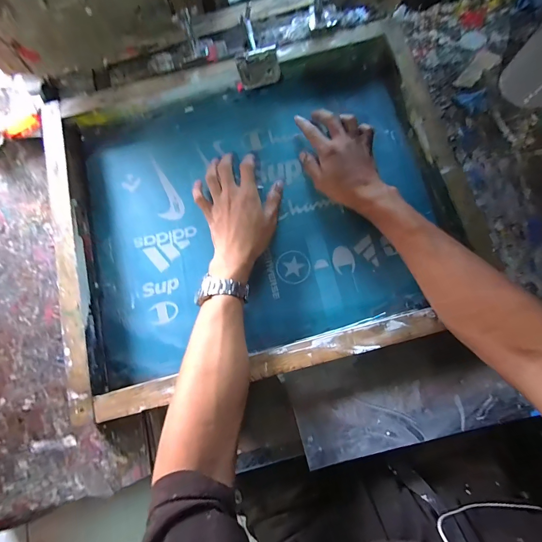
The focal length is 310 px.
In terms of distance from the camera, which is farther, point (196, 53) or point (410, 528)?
point (196, 53)

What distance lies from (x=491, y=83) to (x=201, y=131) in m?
0.465

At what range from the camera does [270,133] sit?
19.02 inches

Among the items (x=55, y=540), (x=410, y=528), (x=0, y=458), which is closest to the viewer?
(x=410, y=528)

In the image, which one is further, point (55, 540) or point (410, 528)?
point (55, 540)

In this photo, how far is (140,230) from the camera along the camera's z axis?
0.454m

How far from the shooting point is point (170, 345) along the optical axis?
41.7cm

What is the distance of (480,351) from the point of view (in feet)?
1.079

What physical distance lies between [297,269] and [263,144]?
0.674ft

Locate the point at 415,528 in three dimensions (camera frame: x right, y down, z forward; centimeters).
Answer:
(16.2, 28.8, 34.7)

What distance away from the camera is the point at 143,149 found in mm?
483

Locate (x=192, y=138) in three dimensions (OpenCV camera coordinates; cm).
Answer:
(-12.3, -20.7, 48.6)

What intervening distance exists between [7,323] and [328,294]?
44.5 centimetres

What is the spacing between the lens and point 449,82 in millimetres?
493

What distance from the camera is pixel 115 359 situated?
1.358 ft

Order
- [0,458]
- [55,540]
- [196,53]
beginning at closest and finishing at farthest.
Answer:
[0,458] → [196,53] → [55,540]

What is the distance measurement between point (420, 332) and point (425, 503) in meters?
0.201

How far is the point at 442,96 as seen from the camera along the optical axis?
489 millimetres

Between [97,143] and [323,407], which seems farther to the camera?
[97,143]

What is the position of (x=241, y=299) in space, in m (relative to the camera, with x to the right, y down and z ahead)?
(-0.036, 0.034, 0.376)

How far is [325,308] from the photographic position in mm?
422

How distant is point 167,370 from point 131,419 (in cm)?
7.5
